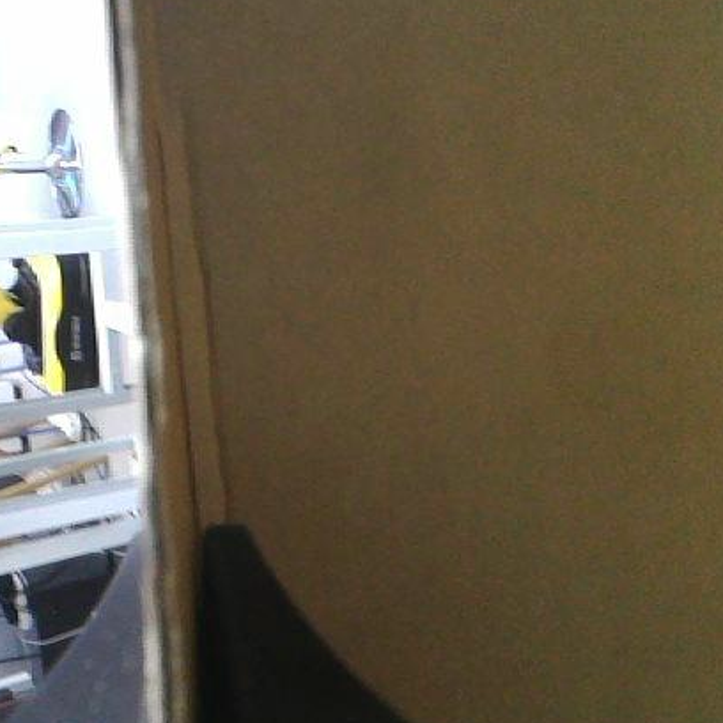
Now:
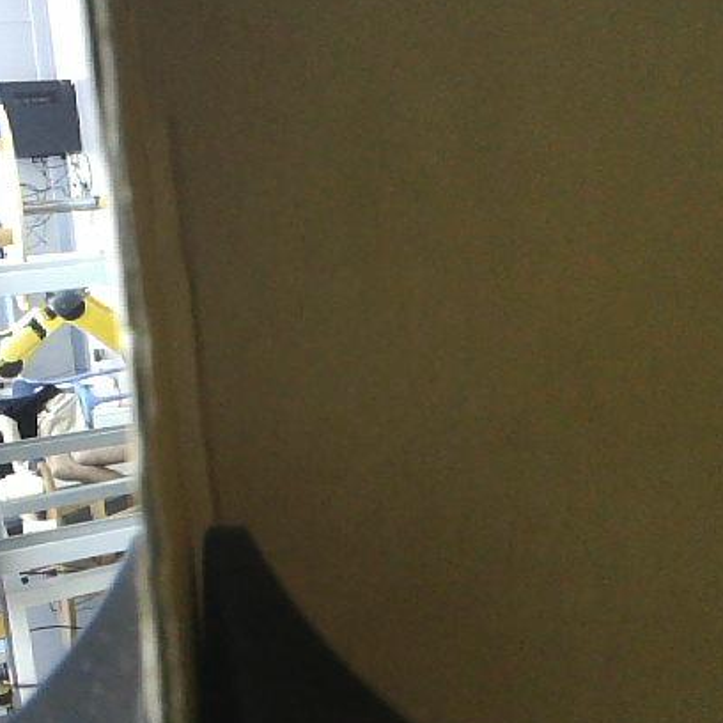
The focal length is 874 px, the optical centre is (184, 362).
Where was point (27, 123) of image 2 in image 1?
out of view
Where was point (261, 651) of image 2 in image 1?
on the gripper
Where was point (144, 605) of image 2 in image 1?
on the gripper
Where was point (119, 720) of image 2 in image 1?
on the gripper
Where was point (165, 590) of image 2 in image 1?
on the gripper
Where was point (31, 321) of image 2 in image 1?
out of view
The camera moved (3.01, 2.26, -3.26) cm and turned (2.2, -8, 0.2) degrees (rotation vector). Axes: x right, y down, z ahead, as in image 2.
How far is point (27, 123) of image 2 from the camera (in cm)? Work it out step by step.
Same point in image 1: out of view, so can't triangulate
Depth ≈ 451.4 cm
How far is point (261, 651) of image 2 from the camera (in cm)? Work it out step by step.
Same point in image 1: it moves with the camera, so can't triangulate
Depth ≈ 8.4 cm
